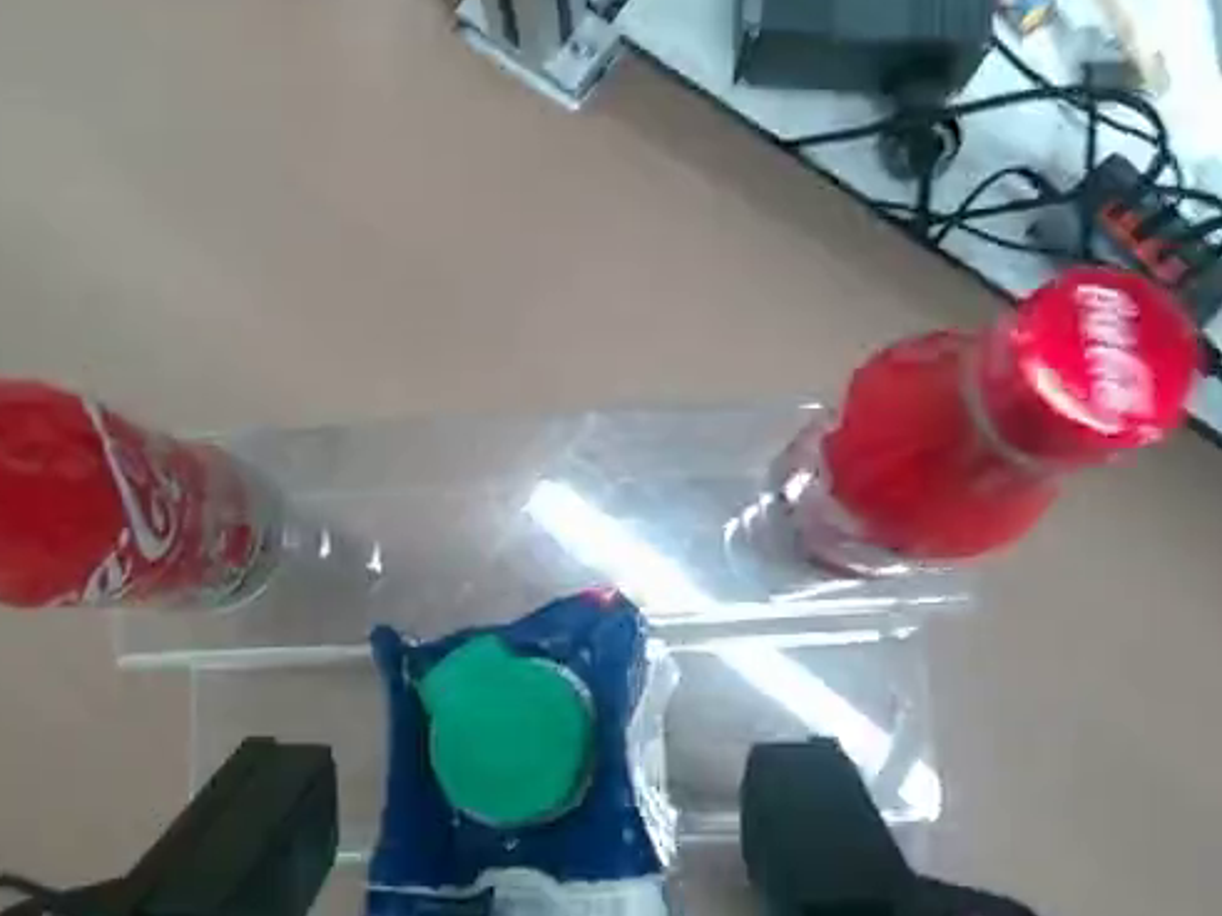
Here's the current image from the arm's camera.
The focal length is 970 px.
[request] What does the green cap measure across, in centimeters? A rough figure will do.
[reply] 3
